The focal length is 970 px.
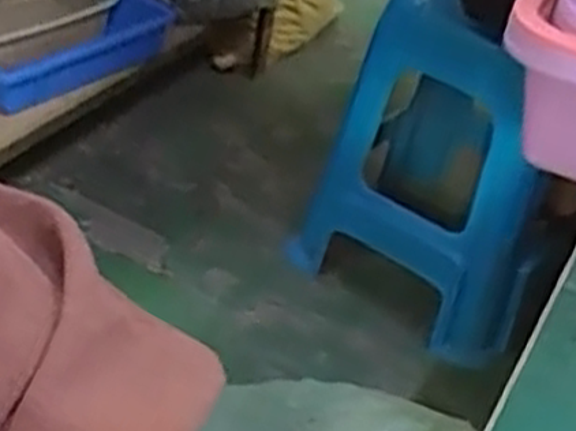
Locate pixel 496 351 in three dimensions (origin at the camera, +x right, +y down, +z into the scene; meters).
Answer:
(0.307, 0.202, 1.431)

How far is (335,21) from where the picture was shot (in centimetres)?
215.0

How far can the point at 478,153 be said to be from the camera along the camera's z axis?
5.468ft

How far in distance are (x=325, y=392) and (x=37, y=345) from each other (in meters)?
0.406

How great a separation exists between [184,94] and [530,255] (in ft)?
2.583

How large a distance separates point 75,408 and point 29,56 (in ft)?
4.666

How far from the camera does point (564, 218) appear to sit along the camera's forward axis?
1.412 metres

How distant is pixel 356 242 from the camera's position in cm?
150.8

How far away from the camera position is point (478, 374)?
140.0 centimetres

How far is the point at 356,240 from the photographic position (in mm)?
1509

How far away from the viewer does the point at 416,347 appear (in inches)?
56.39

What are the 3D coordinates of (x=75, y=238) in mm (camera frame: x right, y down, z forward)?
(-70, 8, 318)

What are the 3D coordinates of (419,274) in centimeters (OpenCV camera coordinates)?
(19.5, 9.0, 145.0)

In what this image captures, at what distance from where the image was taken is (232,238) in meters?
1.617

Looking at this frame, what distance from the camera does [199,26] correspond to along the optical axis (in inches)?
70.67
